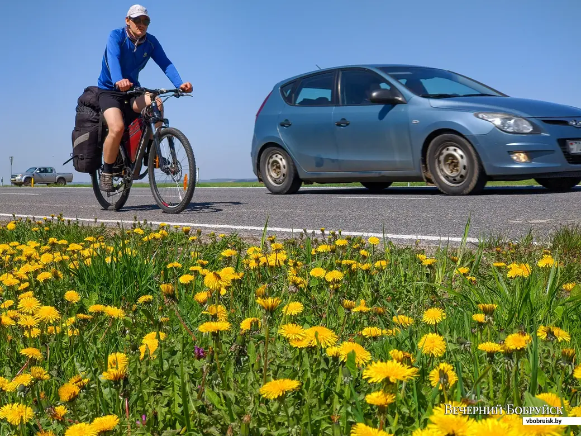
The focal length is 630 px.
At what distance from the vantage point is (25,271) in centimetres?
275

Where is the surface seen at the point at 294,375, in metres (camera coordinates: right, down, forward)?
(0.01, 0.41, 1.63)

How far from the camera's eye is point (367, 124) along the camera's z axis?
874 cm

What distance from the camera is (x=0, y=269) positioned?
135 inches

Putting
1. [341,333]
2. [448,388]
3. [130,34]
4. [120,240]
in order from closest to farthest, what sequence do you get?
[448,388] → [341,333] → [120,240] → [130,34]

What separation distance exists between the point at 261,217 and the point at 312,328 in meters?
4.53

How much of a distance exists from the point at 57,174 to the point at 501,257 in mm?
57015

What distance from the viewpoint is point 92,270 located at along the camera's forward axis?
3.01m

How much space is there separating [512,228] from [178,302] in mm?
2972

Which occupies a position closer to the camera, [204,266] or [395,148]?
[204,266]

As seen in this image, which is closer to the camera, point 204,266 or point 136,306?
point 136,306

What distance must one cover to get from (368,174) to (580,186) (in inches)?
127

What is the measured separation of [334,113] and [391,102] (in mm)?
958

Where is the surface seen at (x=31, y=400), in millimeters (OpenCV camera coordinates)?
(-719, 506, 1744)

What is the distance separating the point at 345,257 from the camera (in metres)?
3.25

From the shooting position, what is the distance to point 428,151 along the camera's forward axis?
822 centimetres

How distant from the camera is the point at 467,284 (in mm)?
2568

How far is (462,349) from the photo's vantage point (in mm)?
1854

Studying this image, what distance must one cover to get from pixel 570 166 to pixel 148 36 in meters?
5.25

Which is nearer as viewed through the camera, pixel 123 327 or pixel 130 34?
pixel 123 327

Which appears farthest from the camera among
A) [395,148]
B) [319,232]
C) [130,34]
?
[395,148]

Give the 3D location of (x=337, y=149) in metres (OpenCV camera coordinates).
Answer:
(0.68, -0.99, 9.12)

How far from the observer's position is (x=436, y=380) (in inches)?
54.2
